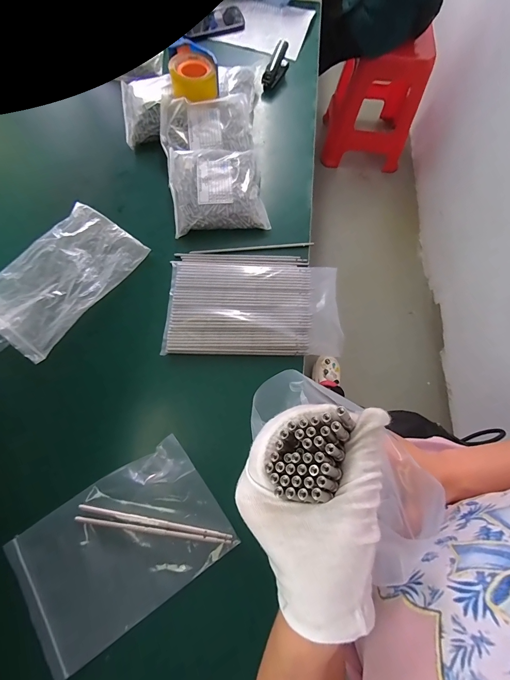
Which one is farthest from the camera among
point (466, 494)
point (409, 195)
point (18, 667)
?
point (409, 195)

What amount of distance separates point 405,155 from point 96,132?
143.5 cm

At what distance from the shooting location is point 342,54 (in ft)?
3.686

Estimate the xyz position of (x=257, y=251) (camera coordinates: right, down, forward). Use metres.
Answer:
(0.005, -0.177, 0.609)

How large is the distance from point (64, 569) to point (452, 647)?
51.3 cm

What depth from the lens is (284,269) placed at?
58.9cm

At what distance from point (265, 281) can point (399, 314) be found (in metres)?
1.000

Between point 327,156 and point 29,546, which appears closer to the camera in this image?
point 29,546

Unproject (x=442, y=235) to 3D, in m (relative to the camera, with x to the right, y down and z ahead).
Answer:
(0.768, -0.429, 1.248)

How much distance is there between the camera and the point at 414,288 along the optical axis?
1324 mm

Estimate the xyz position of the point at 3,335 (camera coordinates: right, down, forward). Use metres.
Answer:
(-0.435, -0.008, 0.526)

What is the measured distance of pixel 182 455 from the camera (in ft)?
1.619

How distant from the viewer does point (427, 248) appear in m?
1.341

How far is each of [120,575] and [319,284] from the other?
1.870 feet

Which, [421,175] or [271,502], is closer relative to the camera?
[271,502]

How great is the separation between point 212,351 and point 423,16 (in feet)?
4.426

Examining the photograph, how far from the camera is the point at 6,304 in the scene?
22.33 inches

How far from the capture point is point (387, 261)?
5.075 ft

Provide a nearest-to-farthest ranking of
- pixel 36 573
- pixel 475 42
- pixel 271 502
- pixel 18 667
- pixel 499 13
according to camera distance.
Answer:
1. pixel 271 502
2. pixel 36 573
3. pixel 18 667
4. pixel 499 13
5. pixel 475 42

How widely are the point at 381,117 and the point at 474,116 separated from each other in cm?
48.8

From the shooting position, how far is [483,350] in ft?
3.232

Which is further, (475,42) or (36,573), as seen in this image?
(475,42)

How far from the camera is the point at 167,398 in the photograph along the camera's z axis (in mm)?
642
